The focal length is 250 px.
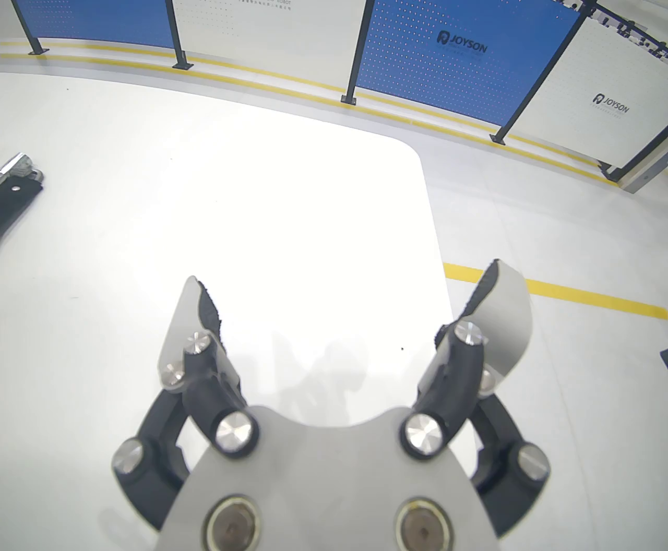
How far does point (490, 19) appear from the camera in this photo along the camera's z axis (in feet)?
5.358

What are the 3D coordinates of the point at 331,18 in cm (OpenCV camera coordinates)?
(-2.2, -183.8, 174.9)

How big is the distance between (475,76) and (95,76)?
314.9 centimetres

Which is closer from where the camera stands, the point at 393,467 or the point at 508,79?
the point at 393,467

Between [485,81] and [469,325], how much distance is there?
2.714 m

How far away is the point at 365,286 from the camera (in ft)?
0.843

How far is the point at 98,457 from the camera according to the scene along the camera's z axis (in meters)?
0.147

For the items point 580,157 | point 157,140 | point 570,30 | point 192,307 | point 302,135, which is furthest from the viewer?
point 580,157

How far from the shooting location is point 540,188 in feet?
6.285

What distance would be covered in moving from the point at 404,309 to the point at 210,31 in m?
2.779

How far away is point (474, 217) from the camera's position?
1.576m

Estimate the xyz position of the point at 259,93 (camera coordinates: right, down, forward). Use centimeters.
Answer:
(-62.6, -143.6, 202.0)

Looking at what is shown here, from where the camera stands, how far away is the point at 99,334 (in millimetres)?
186

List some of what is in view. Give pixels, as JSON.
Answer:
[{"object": "lock", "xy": [15, 202]}]

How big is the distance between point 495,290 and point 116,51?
3597 millimetres

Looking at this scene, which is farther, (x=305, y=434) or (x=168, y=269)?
(x=168, y=269)

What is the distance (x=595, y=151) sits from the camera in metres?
2.223

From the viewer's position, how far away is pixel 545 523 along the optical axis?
732 millimetres
